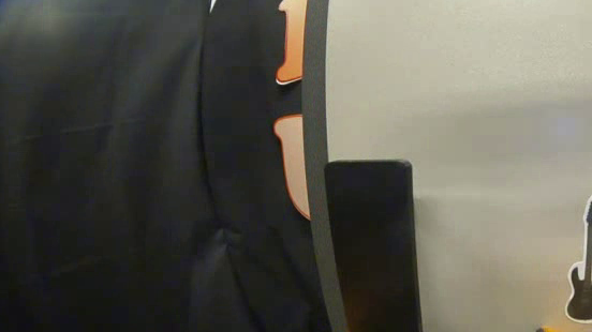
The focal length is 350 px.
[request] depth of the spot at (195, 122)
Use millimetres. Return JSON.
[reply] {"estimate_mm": 1055}
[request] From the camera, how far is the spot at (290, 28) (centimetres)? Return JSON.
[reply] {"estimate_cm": 88.7}
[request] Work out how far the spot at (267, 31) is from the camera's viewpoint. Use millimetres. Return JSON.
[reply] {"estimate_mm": 941}
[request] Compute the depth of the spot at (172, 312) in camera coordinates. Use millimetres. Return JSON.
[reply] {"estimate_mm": 928}
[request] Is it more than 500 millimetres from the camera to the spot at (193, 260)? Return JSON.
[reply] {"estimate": true}
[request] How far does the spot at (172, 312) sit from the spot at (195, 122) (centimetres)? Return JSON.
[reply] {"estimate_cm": 63.0}
